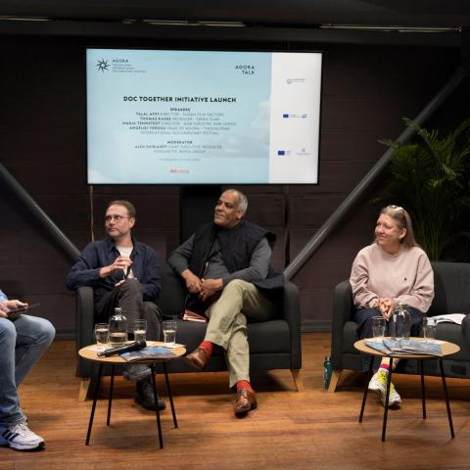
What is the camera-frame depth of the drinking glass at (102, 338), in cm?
389.3
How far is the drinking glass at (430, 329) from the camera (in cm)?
421.5
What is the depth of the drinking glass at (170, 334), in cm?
400.8
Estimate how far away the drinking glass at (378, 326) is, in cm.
417.6
